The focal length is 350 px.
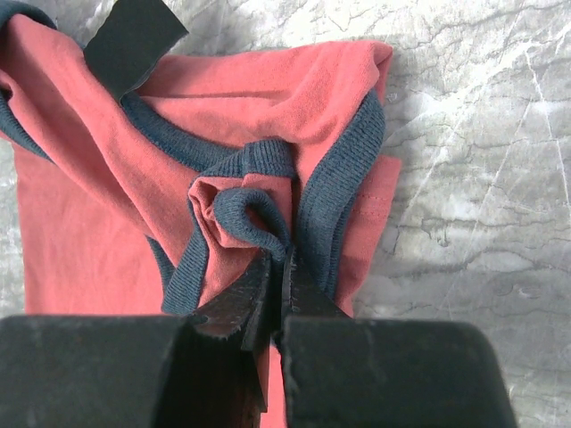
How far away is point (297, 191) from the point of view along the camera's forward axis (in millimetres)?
140

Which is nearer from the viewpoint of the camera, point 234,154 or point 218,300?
point 218,300

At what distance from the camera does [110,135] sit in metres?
0.149

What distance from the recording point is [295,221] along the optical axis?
0.139m

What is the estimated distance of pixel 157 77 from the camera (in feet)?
0.542

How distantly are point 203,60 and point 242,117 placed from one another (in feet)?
0.143

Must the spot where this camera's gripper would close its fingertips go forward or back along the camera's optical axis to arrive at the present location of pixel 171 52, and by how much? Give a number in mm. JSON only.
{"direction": "forward", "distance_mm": 33}

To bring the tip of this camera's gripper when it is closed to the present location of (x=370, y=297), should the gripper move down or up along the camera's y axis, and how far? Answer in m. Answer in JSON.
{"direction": "down", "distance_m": 0.020}

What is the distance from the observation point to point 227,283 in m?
0.142

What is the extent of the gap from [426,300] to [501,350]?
0.108ft

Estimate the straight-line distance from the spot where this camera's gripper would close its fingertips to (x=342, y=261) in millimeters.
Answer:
26

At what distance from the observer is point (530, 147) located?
0.396ft

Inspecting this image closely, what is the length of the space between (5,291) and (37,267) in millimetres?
102

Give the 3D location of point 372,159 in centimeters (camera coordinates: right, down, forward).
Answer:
(2.8, -1.9, 12.4)

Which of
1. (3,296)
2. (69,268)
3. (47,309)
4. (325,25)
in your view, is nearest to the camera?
(325,25)

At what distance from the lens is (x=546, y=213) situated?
4.79 inches

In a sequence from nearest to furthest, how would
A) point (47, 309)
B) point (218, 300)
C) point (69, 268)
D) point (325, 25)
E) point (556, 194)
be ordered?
point (218, 300) → point (556, 194) → point (325, 25) → point (69, 268) → point (47, 309)

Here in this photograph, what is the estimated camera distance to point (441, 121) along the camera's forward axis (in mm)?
132

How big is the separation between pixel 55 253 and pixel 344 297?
204 mm

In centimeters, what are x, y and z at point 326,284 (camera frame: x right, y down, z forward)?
(1.3, 2.8, 13.6)

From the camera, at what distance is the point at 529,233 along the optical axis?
4.92 inches

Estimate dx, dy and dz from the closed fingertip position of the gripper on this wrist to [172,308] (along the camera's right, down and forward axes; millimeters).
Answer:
(-47, 24, 4)

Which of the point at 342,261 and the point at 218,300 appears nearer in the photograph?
the point at 218,300

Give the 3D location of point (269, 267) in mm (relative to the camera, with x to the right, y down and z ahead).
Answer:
(-7, 18, 116)

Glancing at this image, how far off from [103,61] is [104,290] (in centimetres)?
13.8

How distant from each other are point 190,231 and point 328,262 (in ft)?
0.208

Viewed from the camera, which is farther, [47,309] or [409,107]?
[47,309]
